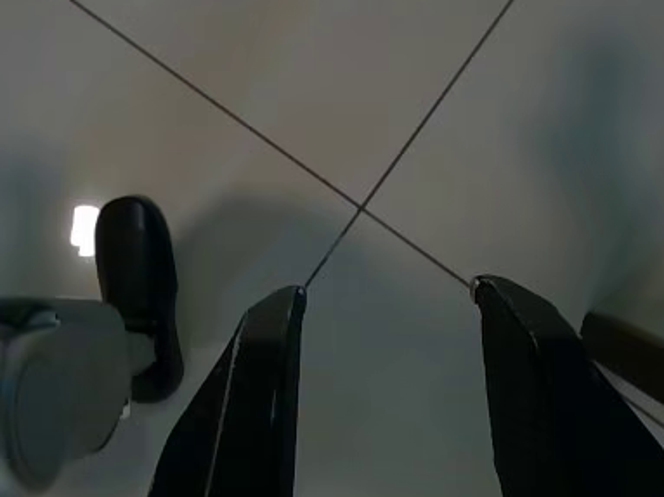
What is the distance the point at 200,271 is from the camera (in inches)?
26.78

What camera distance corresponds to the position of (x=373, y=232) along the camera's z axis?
68.8 cm

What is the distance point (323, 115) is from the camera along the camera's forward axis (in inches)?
26.40

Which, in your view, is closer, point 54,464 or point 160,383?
point 54,464

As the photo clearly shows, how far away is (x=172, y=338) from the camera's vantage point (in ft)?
2.22

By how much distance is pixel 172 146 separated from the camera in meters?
0.67

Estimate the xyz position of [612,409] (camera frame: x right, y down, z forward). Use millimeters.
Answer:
(31, 18, 77)

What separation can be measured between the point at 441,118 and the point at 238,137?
199 mm

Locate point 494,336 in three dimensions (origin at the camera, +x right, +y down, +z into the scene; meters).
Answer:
(0.023, 0.013, 0.102)

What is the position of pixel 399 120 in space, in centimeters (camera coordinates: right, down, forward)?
(6.6, -12.7, 67.6)

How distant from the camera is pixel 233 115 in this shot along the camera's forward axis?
664 mm

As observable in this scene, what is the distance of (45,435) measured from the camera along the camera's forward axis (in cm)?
32.6

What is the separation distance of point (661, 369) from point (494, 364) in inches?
22.33

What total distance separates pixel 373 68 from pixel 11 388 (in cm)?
47.1

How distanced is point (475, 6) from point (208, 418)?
66.5 centimetres

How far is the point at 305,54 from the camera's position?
66.3 cm

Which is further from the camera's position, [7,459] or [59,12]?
[59,12]

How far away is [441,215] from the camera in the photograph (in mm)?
691

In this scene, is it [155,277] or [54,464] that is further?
[155,277]

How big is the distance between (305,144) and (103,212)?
203 millimetres

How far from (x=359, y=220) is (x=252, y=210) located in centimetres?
10.5
